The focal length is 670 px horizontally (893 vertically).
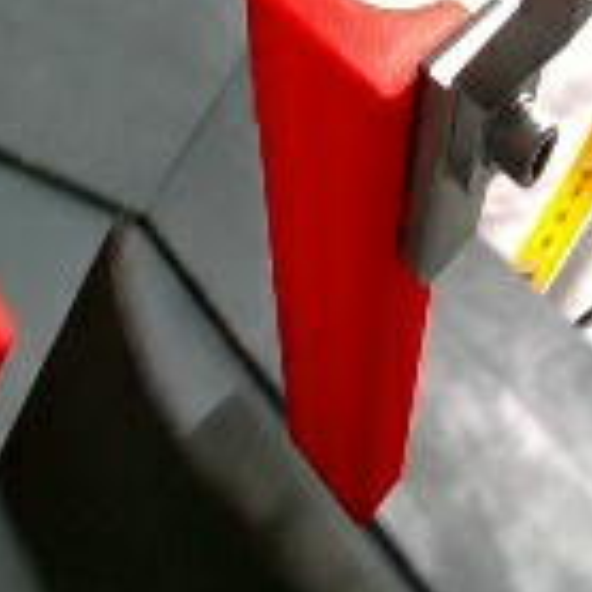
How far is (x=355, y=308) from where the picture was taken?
145 millimetres

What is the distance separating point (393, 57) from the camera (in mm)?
110

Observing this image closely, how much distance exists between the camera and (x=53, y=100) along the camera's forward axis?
1.408 ft

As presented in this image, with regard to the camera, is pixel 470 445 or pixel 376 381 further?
pixel 470 445

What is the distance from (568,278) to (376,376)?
46.5cm

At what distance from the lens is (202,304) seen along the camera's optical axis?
1.537ft

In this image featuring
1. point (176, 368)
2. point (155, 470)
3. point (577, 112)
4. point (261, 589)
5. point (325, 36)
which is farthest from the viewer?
point (577, 112)

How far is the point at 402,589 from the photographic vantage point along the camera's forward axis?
36.7 centimetres

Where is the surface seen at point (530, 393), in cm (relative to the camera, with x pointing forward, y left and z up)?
(43.2, -15.4, -4.8)

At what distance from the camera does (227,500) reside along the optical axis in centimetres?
16.4

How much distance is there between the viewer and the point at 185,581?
0.167m

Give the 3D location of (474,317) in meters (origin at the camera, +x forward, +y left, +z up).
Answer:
(0.464, -0.126, -0.011)

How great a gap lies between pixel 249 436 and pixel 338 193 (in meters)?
0.163

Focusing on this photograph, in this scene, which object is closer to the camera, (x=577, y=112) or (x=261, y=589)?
(x=261, y=589)

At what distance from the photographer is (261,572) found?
6.17 inches

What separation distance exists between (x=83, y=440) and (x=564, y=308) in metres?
0.481

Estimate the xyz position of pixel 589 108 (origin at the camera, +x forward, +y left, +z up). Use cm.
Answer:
(57.5, -25.8, 12.3)

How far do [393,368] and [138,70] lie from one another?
0.387 m

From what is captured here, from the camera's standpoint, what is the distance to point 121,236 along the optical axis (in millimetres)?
197

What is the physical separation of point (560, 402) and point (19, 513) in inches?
13.54

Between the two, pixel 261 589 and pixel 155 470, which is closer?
pixel 261 589

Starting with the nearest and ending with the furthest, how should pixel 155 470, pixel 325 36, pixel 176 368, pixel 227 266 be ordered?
pixel 325 36 < pixel 155 470 < pixel 176 368 < pixel 227 266

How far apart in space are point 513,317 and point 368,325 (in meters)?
0.347
